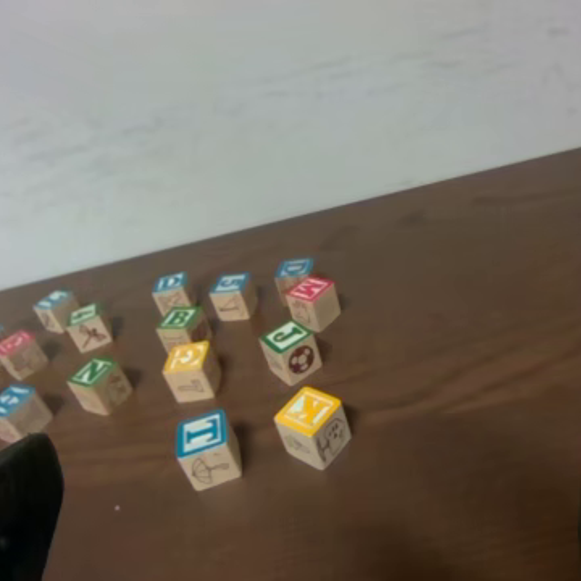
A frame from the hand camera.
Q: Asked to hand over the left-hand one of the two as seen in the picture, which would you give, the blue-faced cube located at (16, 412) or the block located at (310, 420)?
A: the blue-faced cube
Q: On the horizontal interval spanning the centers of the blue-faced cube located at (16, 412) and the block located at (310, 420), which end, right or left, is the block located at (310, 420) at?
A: right
